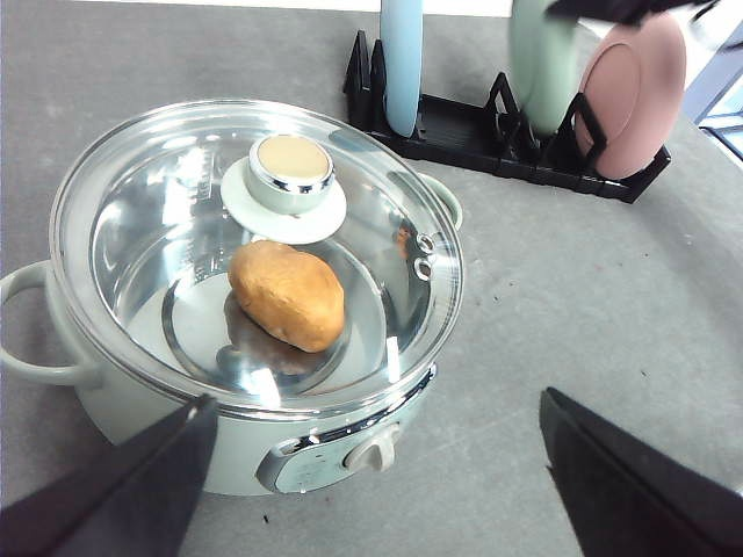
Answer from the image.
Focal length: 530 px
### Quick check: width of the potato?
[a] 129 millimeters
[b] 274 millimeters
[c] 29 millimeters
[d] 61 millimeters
[d]

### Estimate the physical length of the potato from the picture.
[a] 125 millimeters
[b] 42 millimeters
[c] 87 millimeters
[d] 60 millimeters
[c]

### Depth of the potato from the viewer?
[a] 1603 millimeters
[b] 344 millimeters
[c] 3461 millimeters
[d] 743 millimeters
[b]

